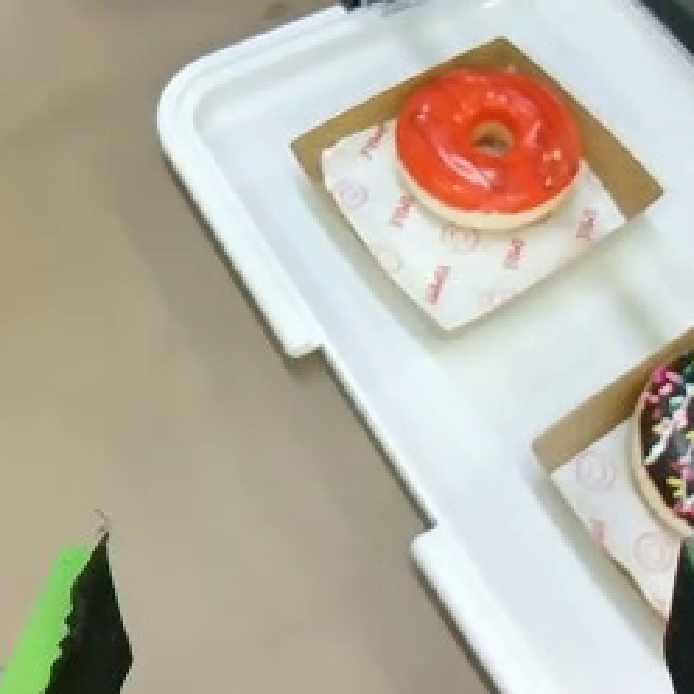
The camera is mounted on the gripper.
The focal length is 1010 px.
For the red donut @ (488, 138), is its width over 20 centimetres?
Nope.
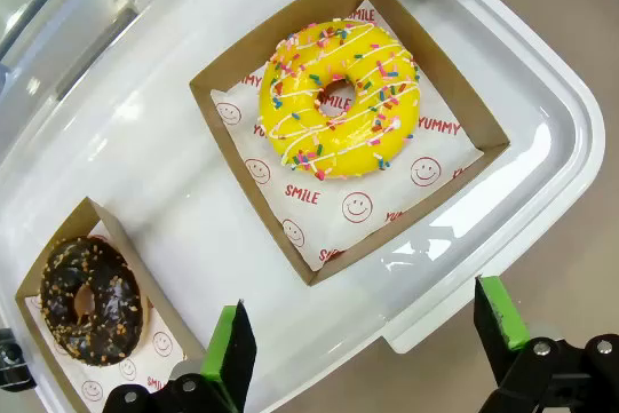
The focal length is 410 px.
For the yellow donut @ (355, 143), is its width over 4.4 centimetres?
Yep.
